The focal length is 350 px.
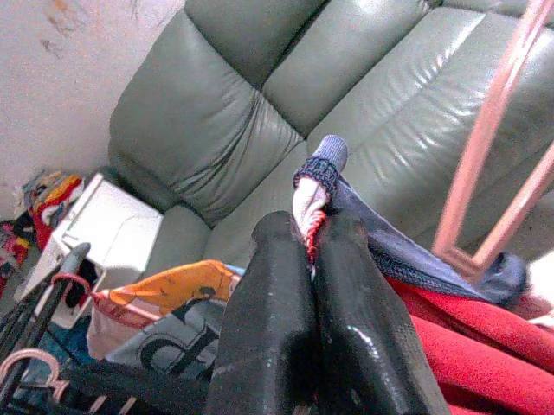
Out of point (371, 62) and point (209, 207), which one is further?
point (209, 207)

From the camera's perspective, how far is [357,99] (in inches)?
38.91

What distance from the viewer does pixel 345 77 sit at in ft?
3.50

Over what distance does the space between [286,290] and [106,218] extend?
130.1 centimetres

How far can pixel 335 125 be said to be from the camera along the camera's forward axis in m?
1.02

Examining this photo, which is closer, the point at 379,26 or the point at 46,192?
the point at 379,26

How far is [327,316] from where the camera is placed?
0.203 feet

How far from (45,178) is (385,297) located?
1.88 metres

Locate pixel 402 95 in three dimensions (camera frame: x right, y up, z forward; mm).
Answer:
(294, 271, 839)

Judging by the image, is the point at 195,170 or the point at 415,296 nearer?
the point at 415,296

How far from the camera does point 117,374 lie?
0.51 metres

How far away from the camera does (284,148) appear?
3.936 ft

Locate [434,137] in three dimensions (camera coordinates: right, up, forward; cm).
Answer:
(29.8, 13.7, 67.6)

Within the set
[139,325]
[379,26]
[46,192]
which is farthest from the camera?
[46,192]

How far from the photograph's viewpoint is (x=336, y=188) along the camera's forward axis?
9.5 cm

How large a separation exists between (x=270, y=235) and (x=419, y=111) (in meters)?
0.74

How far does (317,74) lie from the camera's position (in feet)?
3.61

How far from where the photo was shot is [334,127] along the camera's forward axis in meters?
1.02

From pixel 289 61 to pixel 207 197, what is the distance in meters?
0.55

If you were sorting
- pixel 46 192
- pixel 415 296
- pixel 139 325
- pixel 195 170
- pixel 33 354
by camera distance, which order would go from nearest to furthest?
pixel 415 296 → pixel 33 354 → pixel 139 325 → pixel 195 170 → pixel 46 192

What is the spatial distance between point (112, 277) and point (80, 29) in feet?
2.94

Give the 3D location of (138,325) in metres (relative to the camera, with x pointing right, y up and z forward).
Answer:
(-0.255, -0.211, 0.636)

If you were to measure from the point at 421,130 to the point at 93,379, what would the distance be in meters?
0.70
